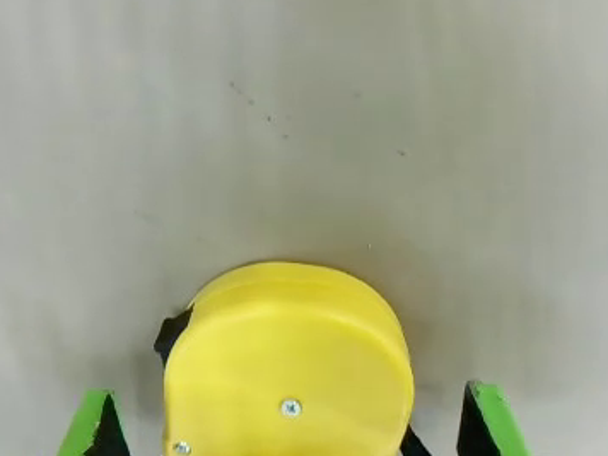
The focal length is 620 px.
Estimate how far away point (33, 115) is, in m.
0.129
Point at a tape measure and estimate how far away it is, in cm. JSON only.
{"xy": [291, 378], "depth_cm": 13.0}
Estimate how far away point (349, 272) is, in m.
0.143
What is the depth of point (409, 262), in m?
0.142
